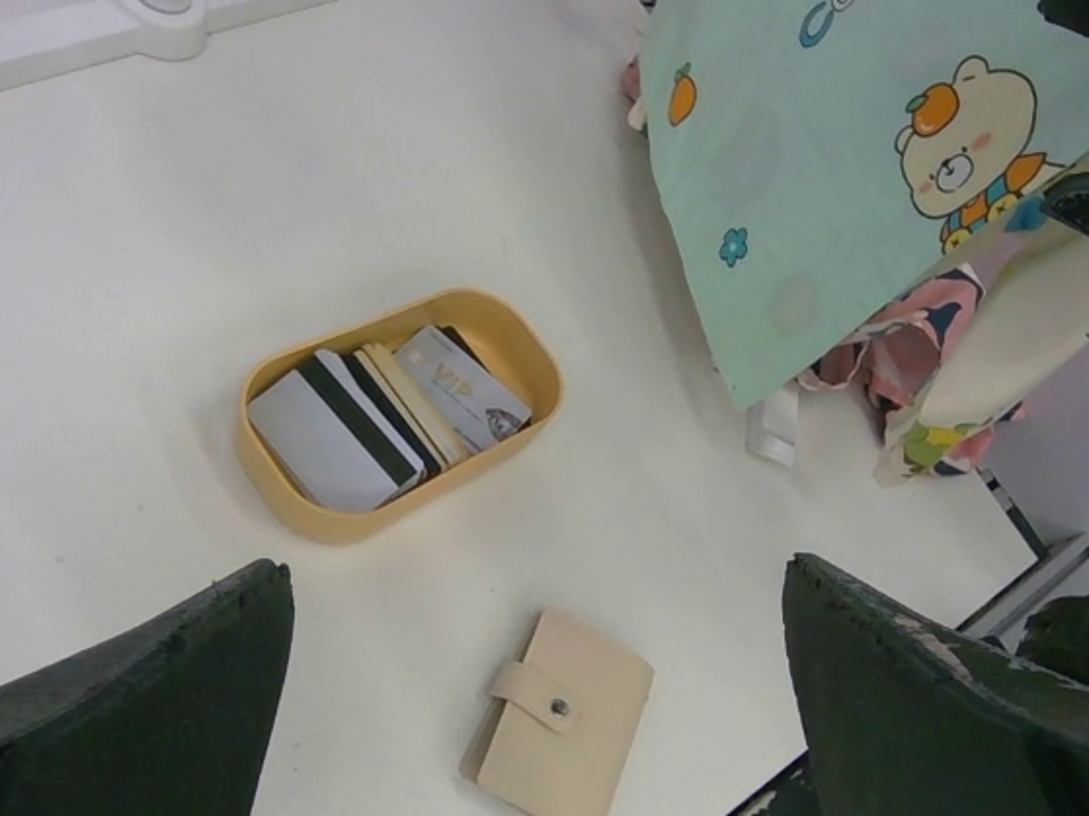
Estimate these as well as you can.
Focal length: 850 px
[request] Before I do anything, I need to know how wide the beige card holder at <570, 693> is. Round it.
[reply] Best guess: 8 cm.
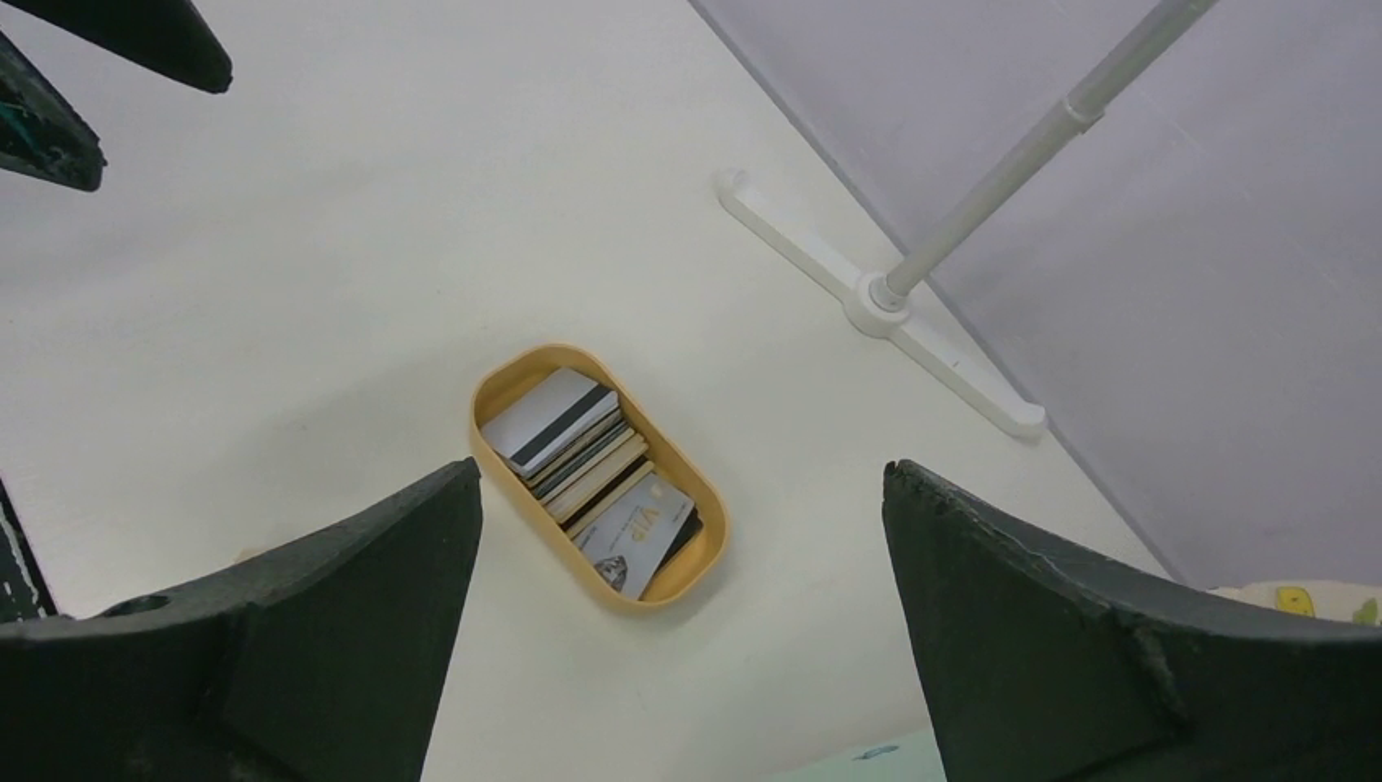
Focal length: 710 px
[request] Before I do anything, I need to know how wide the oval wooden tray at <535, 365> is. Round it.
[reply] Best guess: 11 cm.
